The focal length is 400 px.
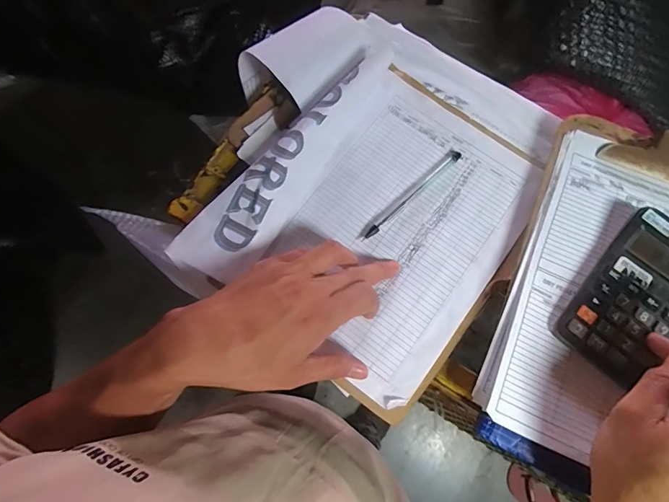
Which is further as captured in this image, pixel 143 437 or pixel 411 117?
pixel 411 117

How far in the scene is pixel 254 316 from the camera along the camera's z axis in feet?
0.95

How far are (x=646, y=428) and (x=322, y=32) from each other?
1.432ft

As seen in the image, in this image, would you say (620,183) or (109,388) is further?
(620,183)

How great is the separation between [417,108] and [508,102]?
0.11m

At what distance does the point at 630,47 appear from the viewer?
970 millimetres

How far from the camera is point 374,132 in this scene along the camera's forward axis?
16.33 inches

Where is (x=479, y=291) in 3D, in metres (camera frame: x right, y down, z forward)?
(0.135, 0.037, 0.365)

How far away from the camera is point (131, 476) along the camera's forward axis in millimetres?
266

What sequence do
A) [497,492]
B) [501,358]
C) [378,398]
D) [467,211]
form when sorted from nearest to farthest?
[501,358] → [378,398] → [467,211] → [497,492]

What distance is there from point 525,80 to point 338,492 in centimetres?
116.8

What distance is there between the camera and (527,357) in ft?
1.04

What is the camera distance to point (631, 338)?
1.018 feet

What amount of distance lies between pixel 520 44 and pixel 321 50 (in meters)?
1.19

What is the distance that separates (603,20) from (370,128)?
3.128ft

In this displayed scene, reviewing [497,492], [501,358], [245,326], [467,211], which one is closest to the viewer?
[245,326]

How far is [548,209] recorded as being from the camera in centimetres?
36.0

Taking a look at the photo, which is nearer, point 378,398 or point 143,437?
point 143,437

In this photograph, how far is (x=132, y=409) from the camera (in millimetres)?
322

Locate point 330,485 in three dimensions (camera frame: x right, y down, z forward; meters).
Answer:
(-0.002, 0.195, 0.337)

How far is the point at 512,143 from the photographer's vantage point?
0.41m

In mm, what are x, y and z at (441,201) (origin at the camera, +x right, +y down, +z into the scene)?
(106, -49, 392)

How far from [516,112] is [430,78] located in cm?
10.1
